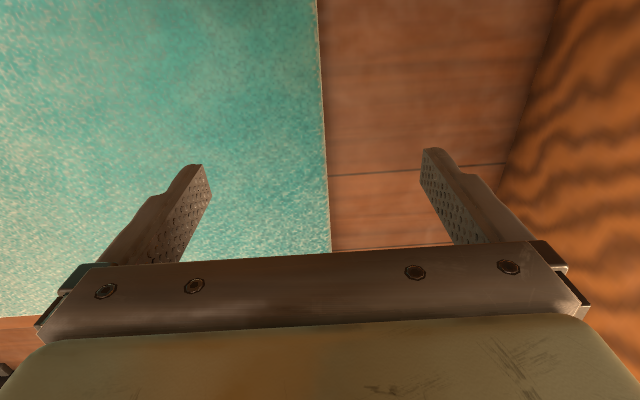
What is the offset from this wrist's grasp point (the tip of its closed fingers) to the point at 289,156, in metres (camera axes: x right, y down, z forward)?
(-0.031, -0.035, 0.192)

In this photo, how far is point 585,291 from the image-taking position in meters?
0.283

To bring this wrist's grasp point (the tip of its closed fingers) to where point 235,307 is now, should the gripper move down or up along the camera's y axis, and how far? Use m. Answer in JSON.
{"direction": "down", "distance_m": 0.037}

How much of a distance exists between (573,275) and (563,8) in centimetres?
25.0

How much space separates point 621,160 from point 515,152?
0.131m

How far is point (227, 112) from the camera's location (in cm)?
32.5

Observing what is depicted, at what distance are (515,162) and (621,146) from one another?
0.130 meters

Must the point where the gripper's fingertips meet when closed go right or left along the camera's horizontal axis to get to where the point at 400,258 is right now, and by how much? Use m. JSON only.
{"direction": "right", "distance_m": 0.023}

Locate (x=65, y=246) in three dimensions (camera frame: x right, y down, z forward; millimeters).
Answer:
(-339, 62, 418)

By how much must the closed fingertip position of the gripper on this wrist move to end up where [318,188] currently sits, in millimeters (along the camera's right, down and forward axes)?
(2, 0, 217)

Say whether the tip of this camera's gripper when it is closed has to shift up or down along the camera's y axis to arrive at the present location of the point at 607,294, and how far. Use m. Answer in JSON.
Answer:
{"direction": "down", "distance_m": 0.093}

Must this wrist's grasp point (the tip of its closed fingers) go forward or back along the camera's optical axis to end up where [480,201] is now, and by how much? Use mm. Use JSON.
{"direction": "back", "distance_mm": 50}

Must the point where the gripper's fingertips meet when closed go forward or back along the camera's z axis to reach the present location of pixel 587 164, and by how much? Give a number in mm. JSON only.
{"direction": "forward", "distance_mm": 111}

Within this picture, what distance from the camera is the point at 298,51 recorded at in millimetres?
295

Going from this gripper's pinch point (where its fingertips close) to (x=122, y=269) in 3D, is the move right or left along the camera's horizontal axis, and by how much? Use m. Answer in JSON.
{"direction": "left", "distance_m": 0.046}

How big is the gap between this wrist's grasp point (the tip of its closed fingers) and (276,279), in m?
0.097

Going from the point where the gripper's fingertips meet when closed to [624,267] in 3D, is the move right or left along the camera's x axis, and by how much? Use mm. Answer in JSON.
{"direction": "right", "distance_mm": 242}

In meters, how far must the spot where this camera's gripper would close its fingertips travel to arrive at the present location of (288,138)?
0.190

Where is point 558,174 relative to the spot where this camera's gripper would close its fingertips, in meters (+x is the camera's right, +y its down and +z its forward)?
(0.238, -0.011, 0.145)

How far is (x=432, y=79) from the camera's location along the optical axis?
1.107 feet
